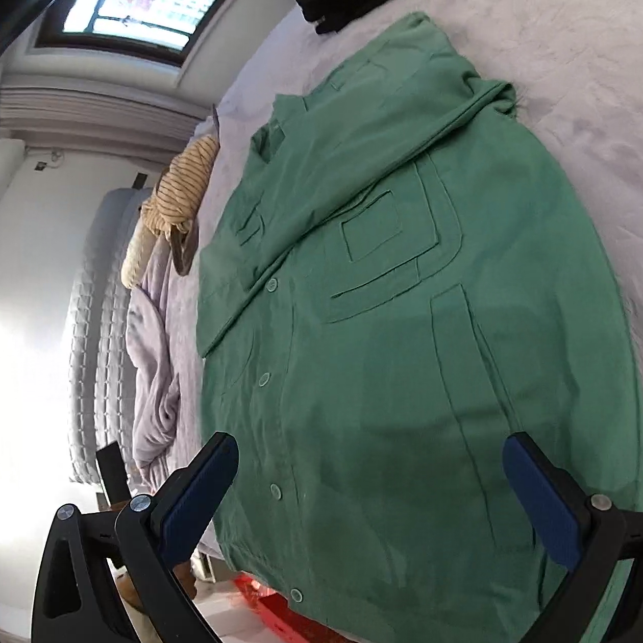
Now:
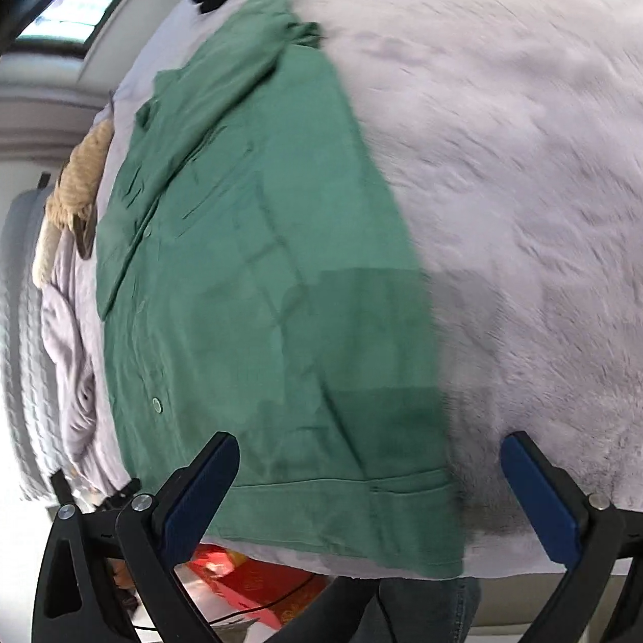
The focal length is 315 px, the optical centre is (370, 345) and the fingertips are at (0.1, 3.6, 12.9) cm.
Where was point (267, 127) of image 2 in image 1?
[463, 217]
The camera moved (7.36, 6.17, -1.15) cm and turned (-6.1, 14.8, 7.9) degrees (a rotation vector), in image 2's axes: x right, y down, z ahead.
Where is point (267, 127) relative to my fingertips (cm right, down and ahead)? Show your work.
Same point in image 1: (463, 217)
Lens distortion: too large to triangulate
Estimated depth: about 18.2 cm
Right of the camera: about -7.6 cm
Down from the camera: about -16.1 cm
Offset = (right, down, depth) - fingertips = (-7.6, -16.1, 18.2) - (0.1, 3.6, 12.9) = (-7.7, -19.7, 5.3) cm
Would the fingertips close on that exact spot? no
